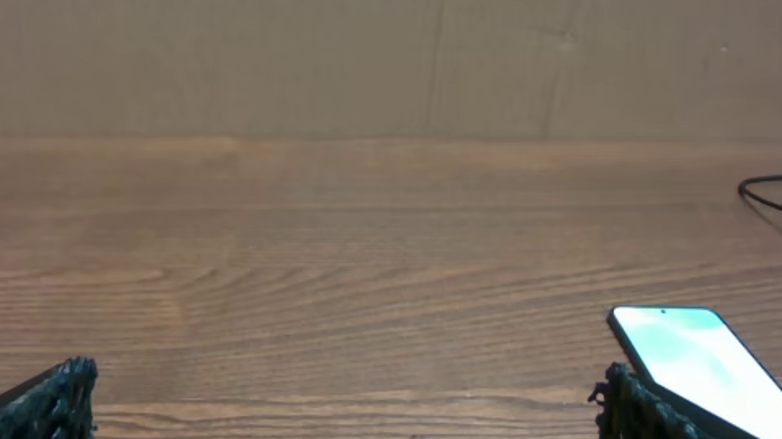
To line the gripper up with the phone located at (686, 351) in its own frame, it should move 20.8cm to the right and 15.4cm down.
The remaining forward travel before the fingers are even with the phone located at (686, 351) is 18.6cm.
